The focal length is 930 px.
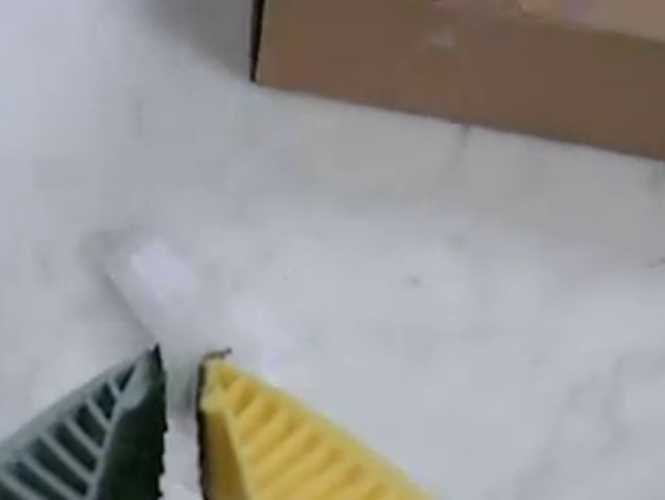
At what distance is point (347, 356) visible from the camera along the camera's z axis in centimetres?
22.8

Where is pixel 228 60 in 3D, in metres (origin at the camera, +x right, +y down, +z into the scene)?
(-0.028, -0.052, 0.251)

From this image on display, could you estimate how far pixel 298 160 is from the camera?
0.24 metres

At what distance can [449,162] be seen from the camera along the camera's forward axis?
0.25 metres

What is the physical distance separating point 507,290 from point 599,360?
1.06 inches

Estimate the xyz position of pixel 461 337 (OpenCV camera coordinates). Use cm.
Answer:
(3.1, 2.1, 23.6)

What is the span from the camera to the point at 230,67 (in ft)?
0.82

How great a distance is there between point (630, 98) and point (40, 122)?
0.483ft

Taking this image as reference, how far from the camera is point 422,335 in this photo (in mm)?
234

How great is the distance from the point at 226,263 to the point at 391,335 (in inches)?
1.74

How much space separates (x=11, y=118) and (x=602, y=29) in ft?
0.48

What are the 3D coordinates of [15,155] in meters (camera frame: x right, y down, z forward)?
(-0.081, -0.024, 0.232)

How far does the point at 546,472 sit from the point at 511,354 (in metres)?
0.03

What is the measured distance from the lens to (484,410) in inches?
9.01

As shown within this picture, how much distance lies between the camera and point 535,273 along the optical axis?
9.68 inches

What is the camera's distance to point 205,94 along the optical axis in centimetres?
24.6

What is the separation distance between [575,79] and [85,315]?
0.13 metres

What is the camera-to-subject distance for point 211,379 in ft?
0.42
